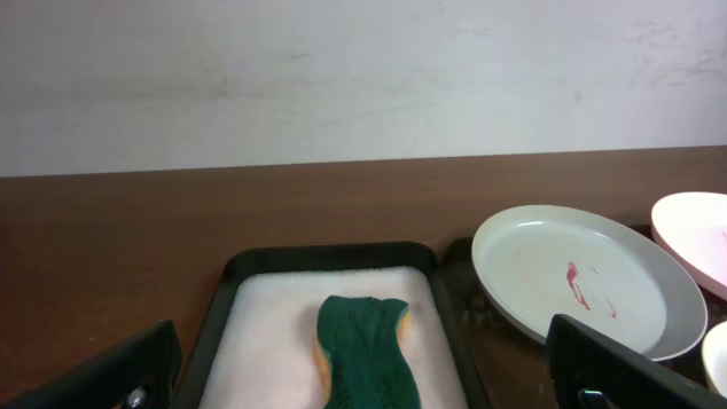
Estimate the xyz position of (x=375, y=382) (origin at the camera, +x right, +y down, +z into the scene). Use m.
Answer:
(0.008, 0.113, 0.236)

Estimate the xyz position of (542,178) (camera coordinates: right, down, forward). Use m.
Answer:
(0.276, -0.041, 0.568)

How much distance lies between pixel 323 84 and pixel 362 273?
1.084 feet

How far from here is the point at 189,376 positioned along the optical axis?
255 mm

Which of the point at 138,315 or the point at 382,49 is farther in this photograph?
the point at 382,49

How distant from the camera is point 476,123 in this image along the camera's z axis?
0.618 metres

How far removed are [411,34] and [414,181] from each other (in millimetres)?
214

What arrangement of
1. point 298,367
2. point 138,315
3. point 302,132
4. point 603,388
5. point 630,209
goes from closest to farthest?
point 603,388 → point 298,367 → point 138,315 → point 630,209 → point 302,132

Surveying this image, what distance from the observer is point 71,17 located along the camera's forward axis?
0.492 metres

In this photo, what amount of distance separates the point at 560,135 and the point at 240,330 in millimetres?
604

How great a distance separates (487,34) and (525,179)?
22.4cm

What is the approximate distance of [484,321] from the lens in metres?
0.315

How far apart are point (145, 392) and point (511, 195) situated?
0.511m

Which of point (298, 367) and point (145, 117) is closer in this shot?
point (298, 367)

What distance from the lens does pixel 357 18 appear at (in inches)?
20.68

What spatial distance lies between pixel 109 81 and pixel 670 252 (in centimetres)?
72.0

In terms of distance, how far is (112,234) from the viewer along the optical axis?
17.48 inches

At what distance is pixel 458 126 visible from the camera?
0.619 m

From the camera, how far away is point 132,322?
324 millimetres

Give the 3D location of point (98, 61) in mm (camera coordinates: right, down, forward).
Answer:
(-372, -201, 520)

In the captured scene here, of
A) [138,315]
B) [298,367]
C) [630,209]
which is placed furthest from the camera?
[630,209]

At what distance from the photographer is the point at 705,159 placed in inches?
24.61

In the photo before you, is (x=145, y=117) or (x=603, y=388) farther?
(x=145, y=117)
